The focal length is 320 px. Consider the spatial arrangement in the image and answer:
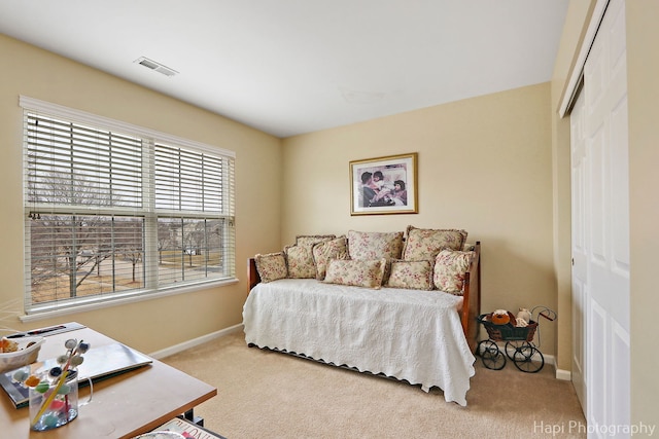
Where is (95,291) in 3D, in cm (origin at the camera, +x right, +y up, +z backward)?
(-191, -59, -260)

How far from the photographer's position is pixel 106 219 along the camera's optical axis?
2.65 meters

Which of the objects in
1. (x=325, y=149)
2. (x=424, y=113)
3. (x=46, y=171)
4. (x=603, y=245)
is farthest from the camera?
(x=325, y=149)

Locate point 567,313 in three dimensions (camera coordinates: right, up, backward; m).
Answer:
(1.78, -0.70, -2.37)

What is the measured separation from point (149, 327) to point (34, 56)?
227cm

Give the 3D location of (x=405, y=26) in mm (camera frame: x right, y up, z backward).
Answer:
(489, 1250, -2053)

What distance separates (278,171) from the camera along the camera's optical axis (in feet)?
14.6

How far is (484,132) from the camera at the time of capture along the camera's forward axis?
3.10 meters

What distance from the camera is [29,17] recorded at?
6.33 feet

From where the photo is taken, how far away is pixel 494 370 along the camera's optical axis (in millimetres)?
2645

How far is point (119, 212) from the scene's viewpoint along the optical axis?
8.95 feet

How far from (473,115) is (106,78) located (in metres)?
3.31

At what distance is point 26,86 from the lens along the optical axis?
7.21 feet

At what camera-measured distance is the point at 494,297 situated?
3.04 m

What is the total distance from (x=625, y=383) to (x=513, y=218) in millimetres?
2013

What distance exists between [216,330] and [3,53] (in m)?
2.88

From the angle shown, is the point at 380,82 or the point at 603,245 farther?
the point at 380,82

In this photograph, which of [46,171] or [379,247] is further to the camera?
[379,247]

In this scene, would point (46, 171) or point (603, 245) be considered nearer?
point (603, 245)

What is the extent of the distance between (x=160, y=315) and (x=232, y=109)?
7.20 feet

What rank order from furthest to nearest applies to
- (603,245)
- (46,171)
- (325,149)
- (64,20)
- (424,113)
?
(325,149), (424,113), (46,171), (64,20), (603,245)

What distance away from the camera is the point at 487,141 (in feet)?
10.1

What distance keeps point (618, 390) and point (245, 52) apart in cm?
279
